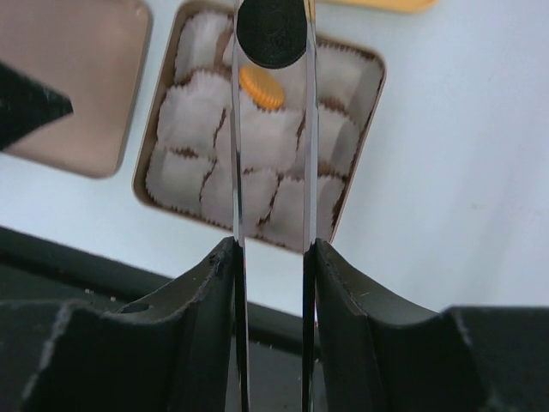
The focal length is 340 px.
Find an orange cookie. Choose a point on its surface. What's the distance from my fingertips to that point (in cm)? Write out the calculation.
Where the fingertips would meet: at (275, 246), depth ~ 14.9 cm
Orange cookie: at (263, 89), depth ~ 29.8 cm
Forward = object depth - fingertip depth = 29.8 - 14.9 = 14.9 cm
Right of the fingertips ~ -1.2 cm
Down from the fingertips ~ -12.2 cm
Total distance = sqrt(forward**2 + right**2 + down**2) = sqrt(14.9**2 + (-1.2)**2 + (-12.2)**2) = 19.3 cm
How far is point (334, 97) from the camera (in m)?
0.309
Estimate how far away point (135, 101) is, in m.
0.337
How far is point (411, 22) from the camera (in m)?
0.317
